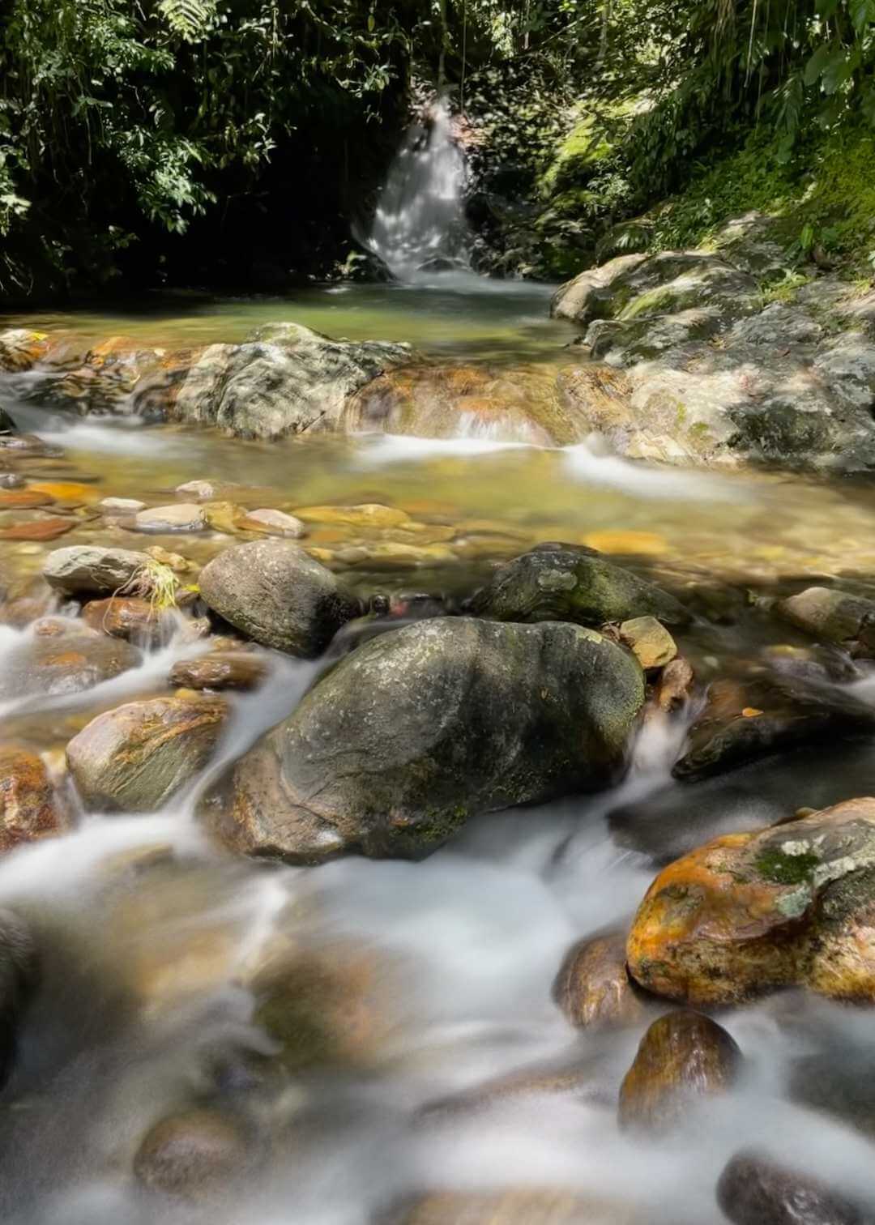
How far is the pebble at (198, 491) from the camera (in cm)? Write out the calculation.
Edges: (175, 488), (215, 494)
Actual span ~ 25.0 cm
Span in pixels = sqrt((215 - 175)**2 + (494 - 488)**2) = 40 px
Focal length ~ 890 px
Distance = focal length * actual span / span in pixels = 890 * 25.0 / 40 = 556.2 cm
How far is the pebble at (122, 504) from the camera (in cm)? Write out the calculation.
Edges: (97, 504), (144, 508)
Actual span ~ 26.9 cm
Span in pixels = sqrt((144 - 97)**2 + (508 - 504)**2) = 47 px
Distance = focal length * actual span / span in pixels = 890 * 26.9 / 47 = 509.4 cm
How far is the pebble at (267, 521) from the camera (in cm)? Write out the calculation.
Edges: (239, 519), (304, 529)
Actual span ~ 36.6 cm
Span in pixels = sqrt((304 - 239)**2 + (529 - 519)**2) = 66 px
Distance = focal length * actual span / span in pixels = 890 * 36.6 / 66 = 493.5 cm
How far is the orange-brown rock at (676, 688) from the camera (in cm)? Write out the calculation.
Edges: (681, 657), (666, 713)
Actual span ~ 23.1 cm
Span in pixels = sqrt((681 - 666)**2 + (713 - 657)**2) = 58 px
Distance = focal length * actual span / span in pixels = 890 * 23.1 / 58 = 354.5 cm
